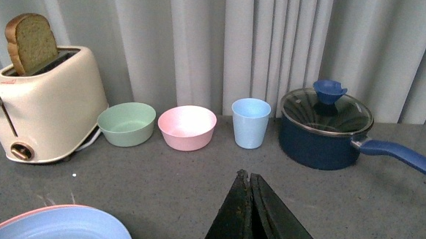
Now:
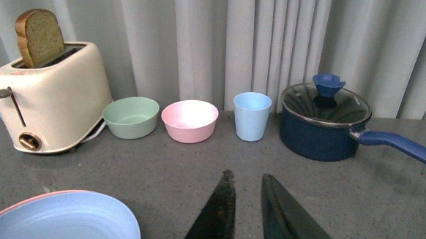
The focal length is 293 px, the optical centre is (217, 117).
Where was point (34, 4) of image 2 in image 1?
[26, 6]
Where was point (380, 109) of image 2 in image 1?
[381, 114]
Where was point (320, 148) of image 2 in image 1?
[321, 156]
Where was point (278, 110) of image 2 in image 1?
[277, 115]
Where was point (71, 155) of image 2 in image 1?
[65, 164]
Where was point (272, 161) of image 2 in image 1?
[272, 169]
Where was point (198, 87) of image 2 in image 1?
[196, 91]
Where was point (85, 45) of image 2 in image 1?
[79, 50]
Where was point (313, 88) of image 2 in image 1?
[313, 94]
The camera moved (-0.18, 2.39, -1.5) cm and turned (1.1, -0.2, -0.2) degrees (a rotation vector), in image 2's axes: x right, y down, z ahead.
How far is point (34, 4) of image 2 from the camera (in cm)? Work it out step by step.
Same point in image 1: (26, 6)
Lens distortion: small
Without the rotation = (26, 6) rotated by (-1.1, 0.2, 0.2) degrees = (29, 12)
Parallax in y = 12 − 4 = 8 px, too small to triangulate
Depth by eye ≈ 64.1 cm
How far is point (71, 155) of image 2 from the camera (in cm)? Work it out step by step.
Same point in image 1: (65, 164)
Lens distortion: small
Without the rotation = (65, 164) rotated by (-1.1, 0.2, 0.2) degrees = (66, 169)
Parallax in y = 169 − 155 = 14 px
Pixels from centre = 169 − 117 = 52 px
Depth = (focal length × move down − pixels from centre × move ahead) ÷ parallax = (293 × 2.39 − 52 × (-1.5)) ÷ 14 = (700.27 − (-78)) ÷ 14 = 778.27 ÷ 14 = 55.6 cm
